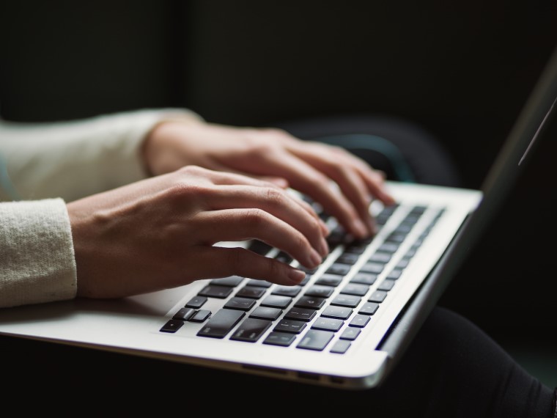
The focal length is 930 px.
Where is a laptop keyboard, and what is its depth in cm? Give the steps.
Location: (316, 295)
Edge pixels: (160, 330), (441, 211)
Span in pixels = sqrt((441 - 160)^2 + (330 - 211)^2) = 305 px
Physical span ≈ 20.5 cm
Depth = focal length * physical span / span in pixels = 930 * 20.5 / 305 = 62.5 cm
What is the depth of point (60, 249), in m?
0.621
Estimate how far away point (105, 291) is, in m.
0.628
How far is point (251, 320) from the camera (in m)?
0.599
